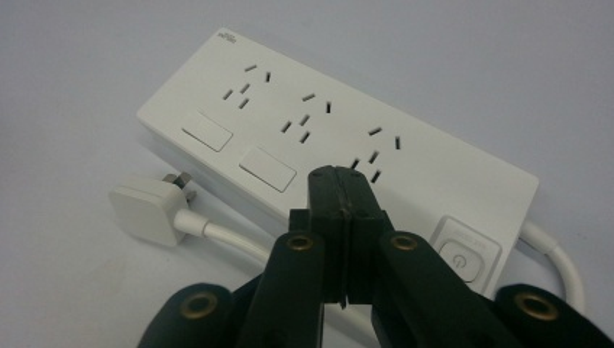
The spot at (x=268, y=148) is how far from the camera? ~17.3 centimeters
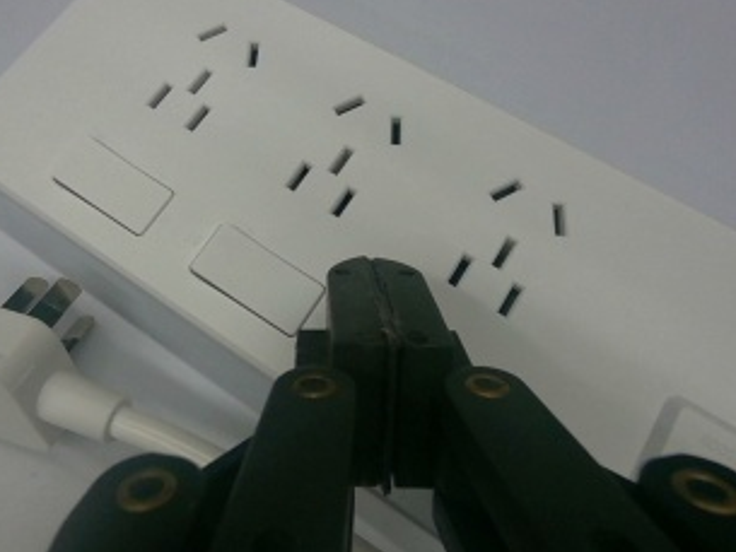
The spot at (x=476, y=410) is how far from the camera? ~6.8 centimeters
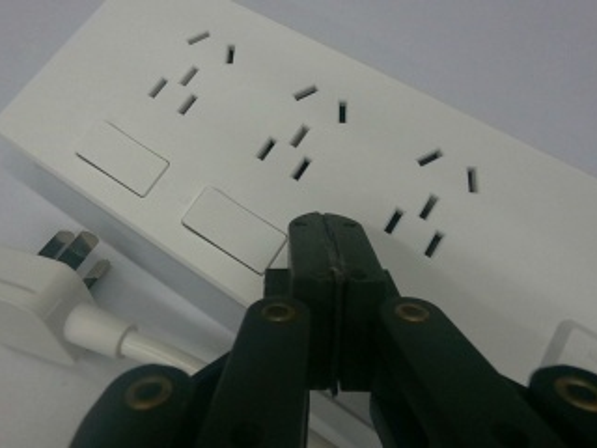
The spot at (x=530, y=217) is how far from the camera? ~11.4 centimeters
